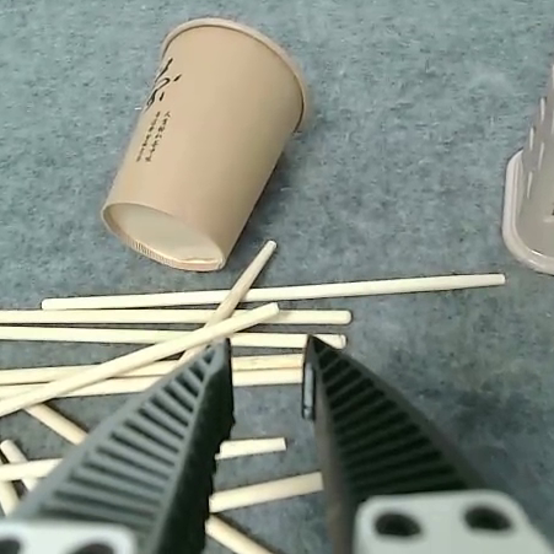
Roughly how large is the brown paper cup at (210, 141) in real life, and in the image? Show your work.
Actual size ≈ 9.9 cm
Endpoints: (166, 263), (251, 30)
Size in the image = √((251 - 166)² + (263 - 30)²) = 248 px
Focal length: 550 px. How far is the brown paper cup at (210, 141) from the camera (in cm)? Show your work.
Depth = focal length × actual size / size in the image = 550 × 9.9 / 248 = 22.0 cm
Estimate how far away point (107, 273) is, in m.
0.24
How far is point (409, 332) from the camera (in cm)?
20.9
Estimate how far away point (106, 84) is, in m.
0.32
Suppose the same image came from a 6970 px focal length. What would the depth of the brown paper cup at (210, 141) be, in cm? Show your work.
Depth = focal length × actual size / size in the image = 6970 × 9.9 / 248 = 278.2 cm
